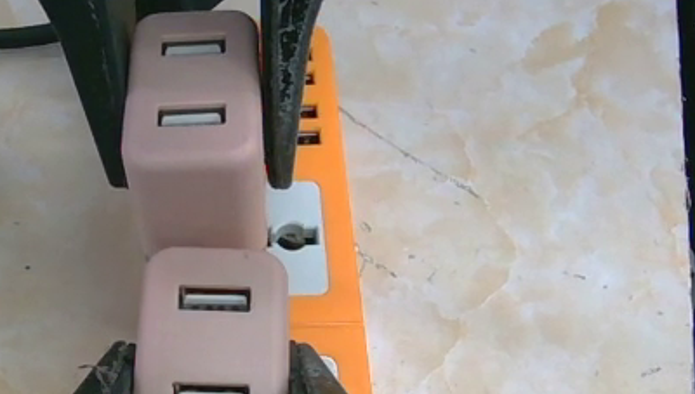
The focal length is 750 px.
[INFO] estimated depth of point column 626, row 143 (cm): 26
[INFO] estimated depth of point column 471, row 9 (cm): 29
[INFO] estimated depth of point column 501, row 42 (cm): 28
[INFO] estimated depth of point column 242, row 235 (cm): 14
